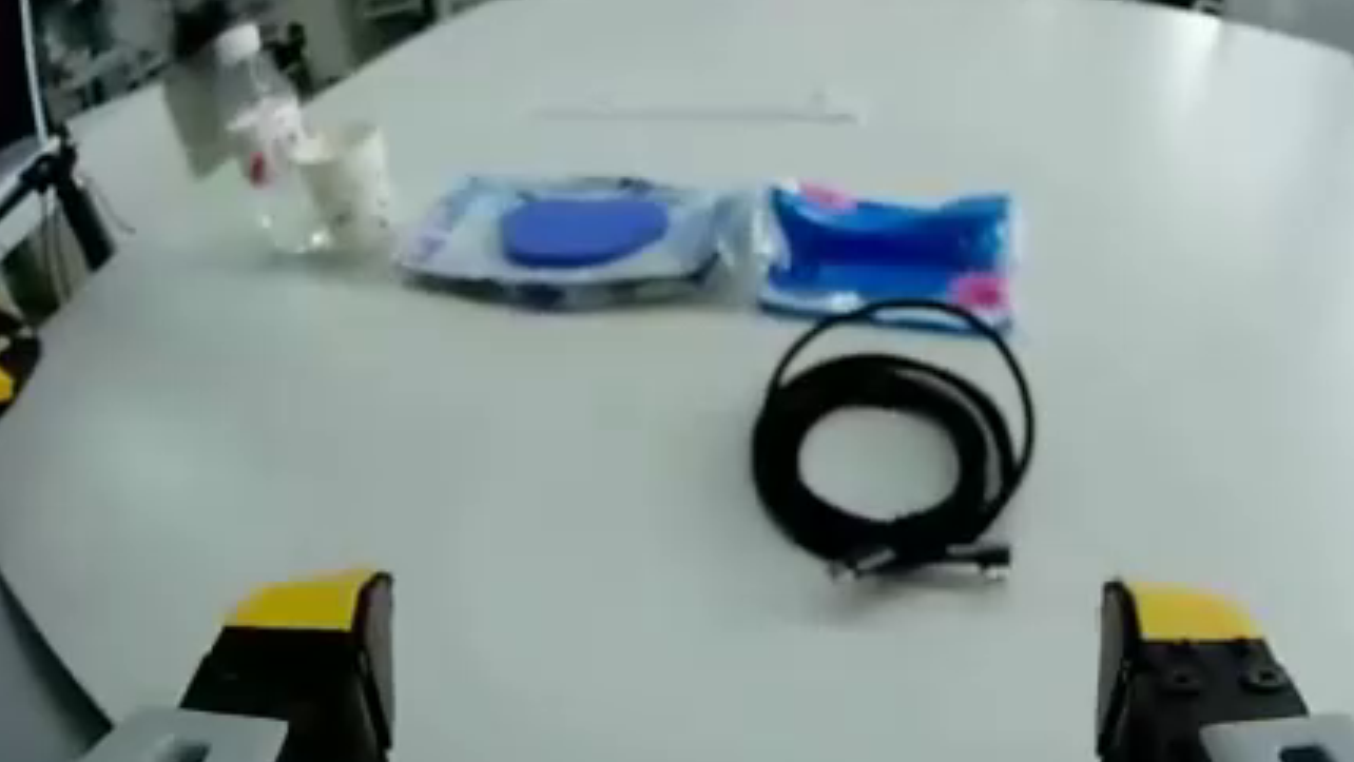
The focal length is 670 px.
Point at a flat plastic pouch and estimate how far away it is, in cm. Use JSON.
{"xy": [884, 251], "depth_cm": 34.8}
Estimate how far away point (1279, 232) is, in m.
0.363
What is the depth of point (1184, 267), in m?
0.343
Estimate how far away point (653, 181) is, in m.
0.469
